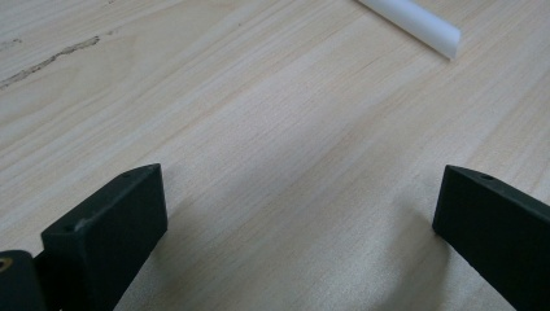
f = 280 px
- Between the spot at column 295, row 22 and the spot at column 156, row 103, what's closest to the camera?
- The spot at column 156, row 103
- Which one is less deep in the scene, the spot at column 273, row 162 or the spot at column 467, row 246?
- The spot at column 467, row 246
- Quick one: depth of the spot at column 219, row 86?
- 129 mm
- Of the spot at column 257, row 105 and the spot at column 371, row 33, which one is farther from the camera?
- The spot at column 371, row 33
